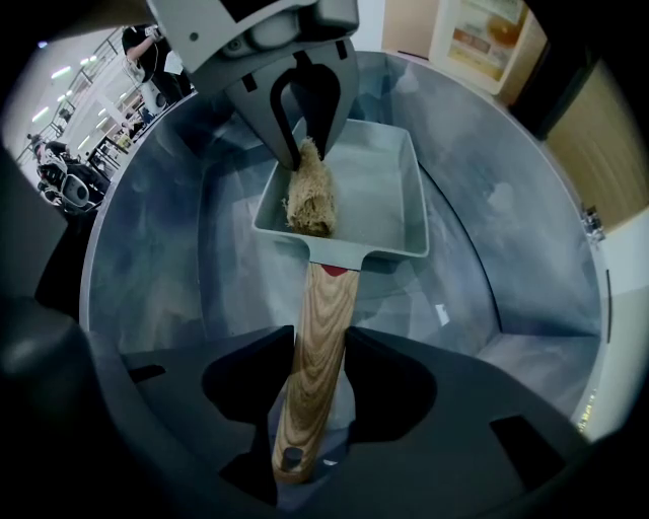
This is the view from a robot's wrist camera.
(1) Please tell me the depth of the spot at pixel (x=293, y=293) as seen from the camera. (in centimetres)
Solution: Roughly 14.6 cm from the viewpoint.
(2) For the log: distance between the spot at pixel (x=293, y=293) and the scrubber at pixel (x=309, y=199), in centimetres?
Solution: My estimate is 9.0 cm.
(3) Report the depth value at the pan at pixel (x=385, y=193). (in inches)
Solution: The pan at pixel (x=385, y=193) sits about 6.9 in away.
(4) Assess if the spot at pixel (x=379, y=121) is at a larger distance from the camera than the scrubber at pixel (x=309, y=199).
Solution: yes
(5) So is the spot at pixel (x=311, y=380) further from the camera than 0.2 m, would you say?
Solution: no
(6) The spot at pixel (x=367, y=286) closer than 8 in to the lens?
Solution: yes
